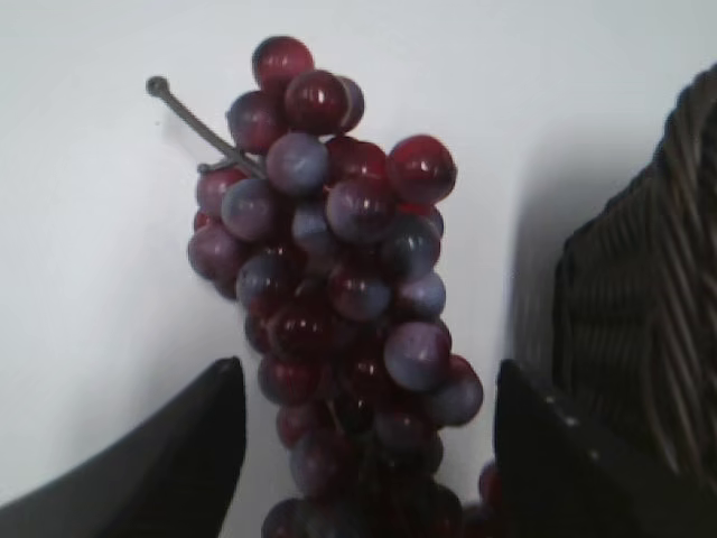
I'm about to grab the grape. How wide is it? Tell me briefly. 1.7cm or so.
